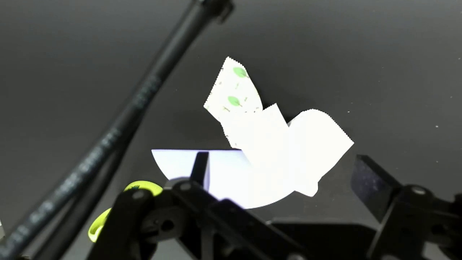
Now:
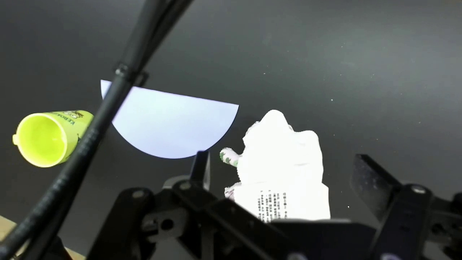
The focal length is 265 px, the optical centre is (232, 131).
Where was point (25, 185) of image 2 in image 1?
hidden
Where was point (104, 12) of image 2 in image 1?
[131, 78]
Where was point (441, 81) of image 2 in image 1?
out of view
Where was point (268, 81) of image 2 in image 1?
[354, 120]
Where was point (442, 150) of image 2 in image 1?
out of view
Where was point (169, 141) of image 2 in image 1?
[244, 194]
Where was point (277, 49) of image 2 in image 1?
[365, 81]
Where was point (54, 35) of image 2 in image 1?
[81, 114]
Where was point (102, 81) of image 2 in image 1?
[154, 151]
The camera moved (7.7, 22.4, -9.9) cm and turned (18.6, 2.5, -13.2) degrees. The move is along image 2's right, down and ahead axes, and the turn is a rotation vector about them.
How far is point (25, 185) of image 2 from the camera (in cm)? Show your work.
Match in image 1: hidden, so can't triangulate
Estimated depth: about 54.6 cm
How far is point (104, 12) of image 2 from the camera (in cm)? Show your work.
Match in image 1: (131, 78)
Lens distortion: small
With the camera's turn undone = (131, 78) rotated by (-18.6, -2.5, 13.2) degrees = (125, 141)
Parallax in y = 141 - 12 = 129 px
Pixels from centre = 141 - 131 = 10 px
Depth = (focal length * move down - pixels from centre * move ahead) / parallax = (265 * 22.4 - 10 * (-9.9)) / 129 = (5936 - (-99)) / 129 = 6035 / 129 = 46.8 cm
